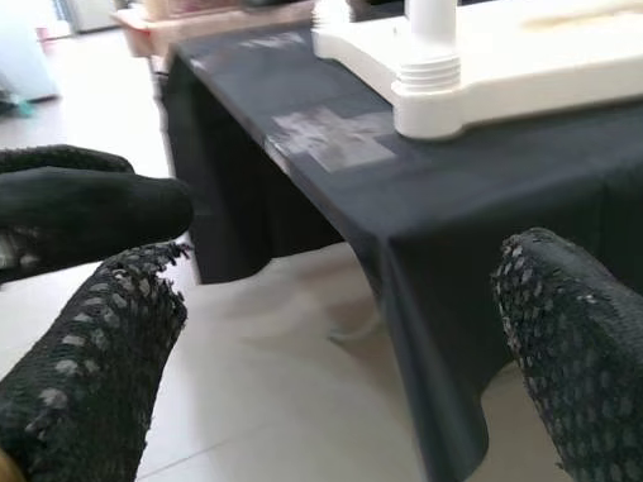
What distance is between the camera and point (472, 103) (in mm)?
436

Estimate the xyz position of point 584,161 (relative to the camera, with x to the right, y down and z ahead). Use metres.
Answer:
(0.190, -0.058, 0.382)

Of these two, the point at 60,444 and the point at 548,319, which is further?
the point at 548,319

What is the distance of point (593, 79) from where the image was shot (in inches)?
17.90

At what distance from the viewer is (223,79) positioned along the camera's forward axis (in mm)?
674

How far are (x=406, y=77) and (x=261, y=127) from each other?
0.487ft

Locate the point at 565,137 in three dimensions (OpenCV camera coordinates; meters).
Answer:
(0.195, -0.084, 0.420)

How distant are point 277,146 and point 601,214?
25.9 cm

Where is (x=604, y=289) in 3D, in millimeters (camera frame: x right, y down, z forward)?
(41, 7, 78)

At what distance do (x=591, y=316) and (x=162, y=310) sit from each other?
2.61 inches

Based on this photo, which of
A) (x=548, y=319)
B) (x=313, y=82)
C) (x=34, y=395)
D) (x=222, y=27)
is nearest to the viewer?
(x=34, y=395)

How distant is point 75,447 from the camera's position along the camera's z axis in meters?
0.06

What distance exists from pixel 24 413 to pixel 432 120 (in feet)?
1.34

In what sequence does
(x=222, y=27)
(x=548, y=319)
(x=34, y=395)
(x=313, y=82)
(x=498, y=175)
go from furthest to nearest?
(x=222, y=27) > (x=313, y=82) > (x=498, y=175) > (x=548, y=319) > (x=34, y=395)

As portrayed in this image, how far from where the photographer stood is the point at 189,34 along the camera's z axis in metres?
1.02

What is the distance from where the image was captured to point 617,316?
72 mm

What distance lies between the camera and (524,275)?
91mm

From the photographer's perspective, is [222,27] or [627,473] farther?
[222,27]

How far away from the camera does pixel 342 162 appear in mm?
407

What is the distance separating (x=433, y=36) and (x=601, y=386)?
37.8 centimetres

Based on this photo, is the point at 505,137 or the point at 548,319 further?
the point at 505,137

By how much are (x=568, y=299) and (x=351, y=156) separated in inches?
13.73

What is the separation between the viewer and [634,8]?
64.5 cm
